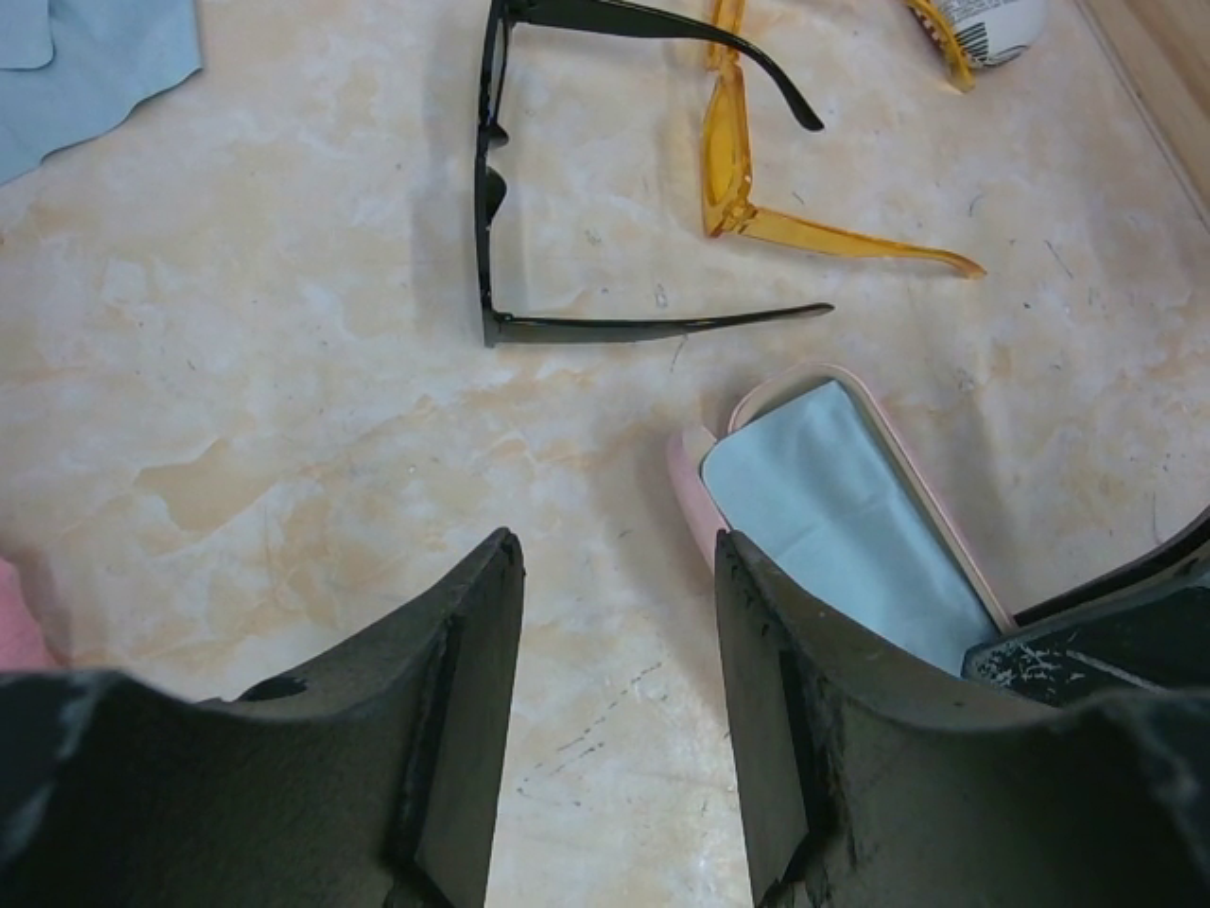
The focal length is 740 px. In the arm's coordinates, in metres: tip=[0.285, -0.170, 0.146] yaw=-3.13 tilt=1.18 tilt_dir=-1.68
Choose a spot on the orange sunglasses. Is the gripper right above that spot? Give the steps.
Orange sunglasses: at (726, 152)
Spot straight below the gripper: (524, 606)
Offset right in the picture ≈ 0.073 m
Offset up in the picture ≈ 0.185 m
Picture right, in the arm's axes = (cos(yaw), sin(yaw)) = (cos(-3.13), sin(-3.13)) = (-1.000, -0.012)
Picture up, in the arm's axes = (-sin(yaw), cos(yaw)) = (0.012, -1.000)
Move = offset right × picture right + offset up × picture up = 0.073 × (-1.000, -0.012) + 0.185 × (0.012, -1.000) = (-0.071, -0.186) m
New position = tip + move = (0.285, -0.170) + (-0.071, -0.186) = (0.214, -0.356) m
Distance to move = √((-0.071)² + (-0.186)²) = 0.199 m
Lined up (within 0.02 m)? 0.199 ≥ 0.02, so no
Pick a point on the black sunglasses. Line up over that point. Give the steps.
Black sunglasses: at (496, 190)
Spot straight below the gripper: (524, 606)
Offset right in the picture ≈ -0.020 m
Offset up in the picture ≈ 0.154 m
Picture right, in the arm's axes = (cos(yaw), sin(yaw)) = (cos(-3.13), sin(-3.13)) = (-1.000, -0.012)
Picture up, in the arm's axes = (-sin(yaw), cos(yaw)) = (0.012, -1.000)
Move = offset right × picture right + offset up × picture up = -0.020 × (-1.000, -0.012) + 0.154 × (0.012, -1.000) = (0.022, -0.154) m
New position = tip + move = (0.285, -0.170) + (0.022, -0.154) = (0.307, -0.324) m
Distance to move = √(0.022² + (-0.154)²) = 0.156 m
Lined up before moving (within 0.02 m)? 0.156 ≥ 0.02, so no
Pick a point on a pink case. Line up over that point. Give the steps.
Pink case: at (849, 521)
Spot straight below the gripper: (524, 606)
Offset right in the picture ≈ 0.119 m
Offset up in the picture ≈ 0.032 m
Picture right, in the arm's axes = (cos(yaw), sin(yaw)) = (cos(-3.13), sin(-3.13)) = (-1.000, -0.012)
Picture up, in the arm's axes = (-sin(yaw), cos(yaw)) = (0.012, -1.000)
Move = offset right × picture right + offset up × picture up = 0.119 × (-1.000, -0.012) + 0.032 × (0.012, -1.000) = (-0.119, -0.033) m
New position = tip + move = (0.285, -0.170) + (-0.119, -0.033) = (0.166, -0.203) m
Distance to move = √((-0.119)² + (-0.033)²) = 0.123 m
Lined up before moving (within 0.02 m)? 0.123 ≥ 0.02, so no
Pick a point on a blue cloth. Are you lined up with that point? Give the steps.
Blue cloth: at (95, 57)
Spot straight below the gripper: (524, 606)
Offset right in the picture ≈ -0.168 m
Offset up in the picture ≈ 0.193 m
Picture right, in the arm's axes = (cos(yaw), sin(yaw)) = (cos(-3.13), sin(-3.13)) = (-1.000, -0.012)
Picture up, in the arm's axes = (-sin(yaw), cos(yaw)) = (0.012, -1.000)
Move = offset right × picture right + offset up × picture up = -0.168 × (-1.000, -0.012) + 0.193 × (0.012, -1.000) = (0.170, -0.191) m
New position = tip + move = (0.285, -0.170) + (0.170, -0.191) = (0.455, -0.361) m
Distance to move = √(0.170² + (-0.191)²) = 0.256 m
Lined up (within 0.02 m)? 0.256 ≥ 0.02, so no
